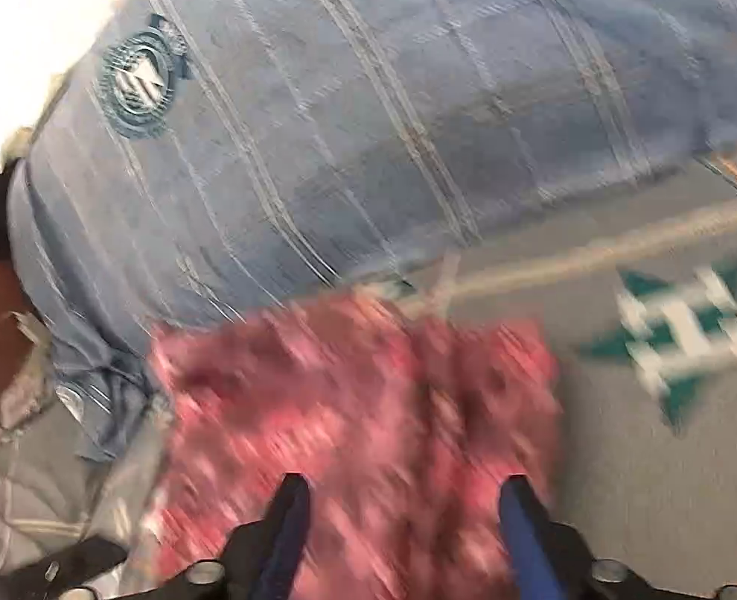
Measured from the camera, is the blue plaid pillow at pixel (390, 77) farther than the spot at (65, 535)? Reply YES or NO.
NO
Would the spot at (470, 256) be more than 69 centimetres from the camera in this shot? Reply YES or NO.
NO
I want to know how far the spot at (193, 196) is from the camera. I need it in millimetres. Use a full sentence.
The distance between the lens and the spot at (193, 196) is 447 millimetres.
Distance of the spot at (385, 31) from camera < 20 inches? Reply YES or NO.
YES
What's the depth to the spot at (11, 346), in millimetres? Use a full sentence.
The spot at (11, 346) has a depth from the camera of 663 millimetres.
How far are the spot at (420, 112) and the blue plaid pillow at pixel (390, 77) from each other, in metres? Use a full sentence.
A string stretched from the spot at (420, 112) to the blue plaid pillow at pixel (390, 77) would measure 0.037 metres.
